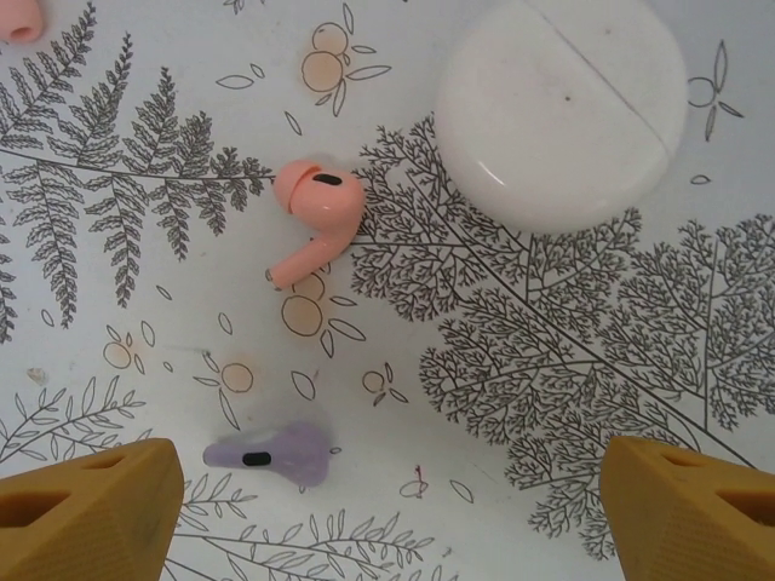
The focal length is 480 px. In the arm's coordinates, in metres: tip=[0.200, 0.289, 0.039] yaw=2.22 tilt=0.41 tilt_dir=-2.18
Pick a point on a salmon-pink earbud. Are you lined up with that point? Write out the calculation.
Salmon-pink earbud: at (323, 196)
Spot straight below the gripper: (406, 417)
Error right in the image ≈ -0.016 m
Error up in the image ≈ 0.053 m
Image right, in the arm's axes = (cos(yaw), sin(yaw)) = (cos(2.22), sin(2.22)) = (-0.605, 0.797)
Image up, in the arm's axes = (-sin(yaw), cos(yaw)) = (-0.797, -0.605)
Move = error right × image right + error up × image up = -0.016 × (-0.605, 0.797) + 0.053 × (-0.797, -0.605) = (-0.033, -0.045) m
Target = tip + move = (0.200, 0.289) + (-0.033, -0.045) = (0.167, 0.244) m
Distance to move = √((-0.033)² + (-0.045)²) = 0.056 m
Lined up (within 0.02 m)? 0.056 ≥ 0.02, so no
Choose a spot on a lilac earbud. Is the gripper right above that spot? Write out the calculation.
Lilac earbud: at (294, 453)
Spot straight below the gripper: (406, 417)
Error right in the image ≈ -0.026 m
Error up in the image ≈ -0.008 m
Image right, in the arm's axes = (cos(yaw), sin(yaw)) = (cos(2.22), sin(2.22)) = (-0.605, 0.797)
Image up, in the arm's axes = (-sin(yaw), cos(yaw)) = (-0.797, -0.605)
Move = error right × image right + error up × image up = -0.026 × (-0.605, 0.797) + (-0.008) × (-0.797, -0.605) = (0.022, -0.016) m
Target = tip + move = (0.200, 0.289) + (0.022, -0.016) = (0.222, 0.273) m
Distance to move = √(0.022² + (-0.016)²) = 0.027 m
Lined up (within 0.02 m)? 0.027 ≥ 0.02, so no
